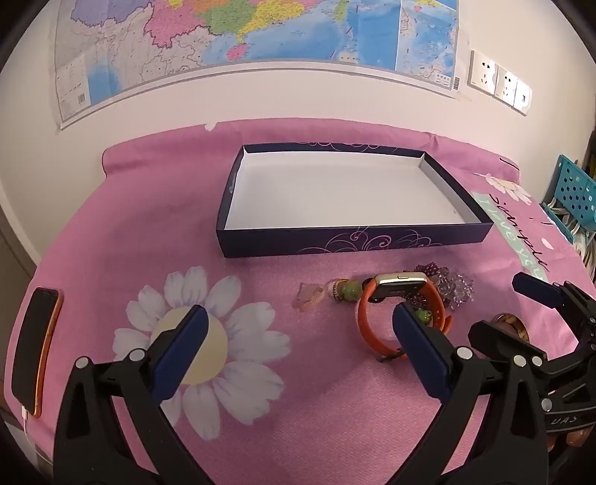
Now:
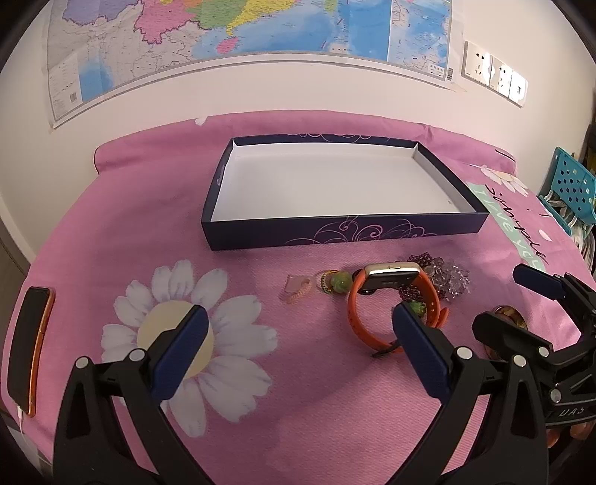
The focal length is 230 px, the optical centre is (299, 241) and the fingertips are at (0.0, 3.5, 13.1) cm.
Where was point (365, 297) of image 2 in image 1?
[374, 305]
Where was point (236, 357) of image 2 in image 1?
[250, 362]
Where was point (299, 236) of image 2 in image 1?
[311, 245]
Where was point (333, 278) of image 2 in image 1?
[344, 287]
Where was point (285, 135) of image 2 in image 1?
[294, 144]
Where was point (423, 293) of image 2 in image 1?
[429, 301]
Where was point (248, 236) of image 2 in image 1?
[261, 245]
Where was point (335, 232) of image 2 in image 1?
[346, 242]
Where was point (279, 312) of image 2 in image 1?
[291, 319]
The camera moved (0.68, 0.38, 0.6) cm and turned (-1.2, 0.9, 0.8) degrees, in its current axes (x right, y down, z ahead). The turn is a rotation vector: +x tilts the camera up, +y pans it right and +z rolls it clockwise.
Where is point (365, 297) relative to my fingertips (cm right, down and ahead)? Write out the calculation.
Same point in image 1: (374, 305)
Lens distortion: small
With the camera's turn undone = (374, 305) rotated by (1.2, -0.9, -0.8) degrees = (370, 299)
Parallax in x = 370 - 365 = 5 px, too small to triangulate
Estimated depth ~ 16.2 cm
Right of the camera ~ 4.9 cm
Down from the camera ~ 4.2 cm
Offset = (right, down, depth) - fingertips = (4.9, 4.2, 16.2) - (0.0, 3.5, 13.1) = (4.9, 0.7, 3.1) cm
Between the fingers? no
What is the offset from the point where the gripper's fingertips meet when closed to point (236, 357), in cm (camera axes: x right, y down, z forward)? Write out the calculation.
Same point in image 1: (250, 362)
Lens distortion: too large to triangulate
Estimated depth ~ 12.8 cm
Right of the camera ~ -4.0 cm
Down from the camera ~ 7.3 cm
Offset = (right, down, depth) - fingertips = (-4.0, 7.3, 12.8) - (0.0, 3.5, 13.1) = (-4.0, 3.8, -0.3) cm
Between the fingers? no
